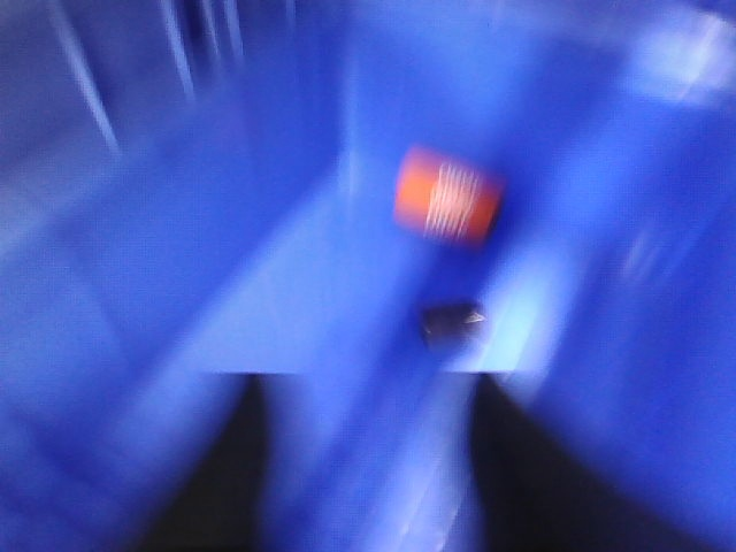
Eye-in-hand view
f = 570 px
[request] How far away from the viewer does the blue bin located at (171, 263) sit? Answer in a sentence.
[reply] It's 0.335 m away.
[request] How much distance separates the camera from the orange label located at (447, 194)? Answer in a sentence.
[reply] It's roughly 0.421 m from the lens.
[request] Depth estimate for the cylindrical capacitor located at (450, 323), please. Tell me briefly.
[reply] 0.378 m or so.
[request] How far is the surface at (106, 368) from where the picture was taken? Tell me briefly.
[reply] Roughly 0.318 m from the viewpoint.
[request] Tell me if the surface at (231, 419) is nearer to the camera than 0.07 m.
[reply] No
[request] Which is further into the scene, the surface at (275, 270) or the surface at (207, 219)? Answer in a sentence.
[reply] The surface at (275, 270) is the more distant one.
